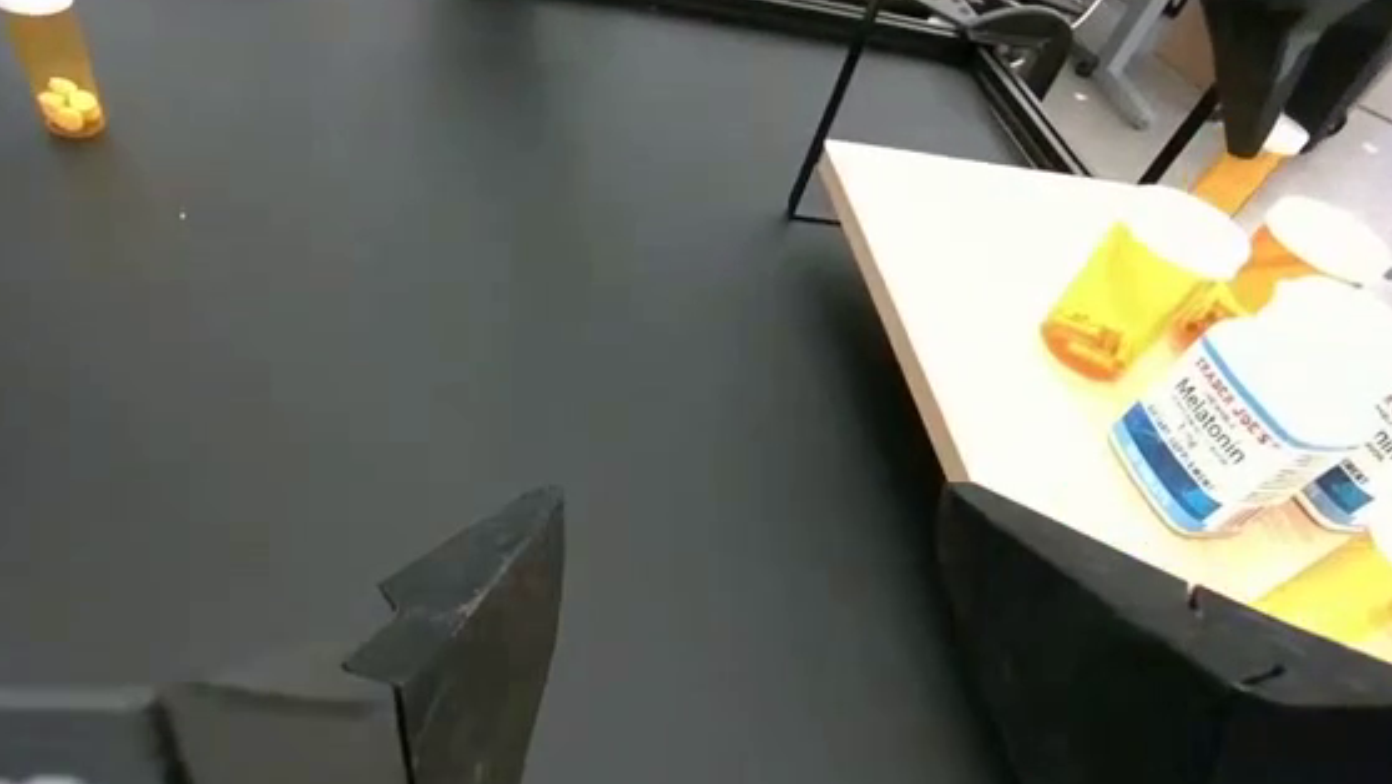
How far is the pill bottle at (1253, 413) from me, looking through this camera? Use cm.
Looks like 24.4 cm.
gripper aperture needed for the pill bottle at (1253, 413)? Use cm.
5.3 cm, roughly.
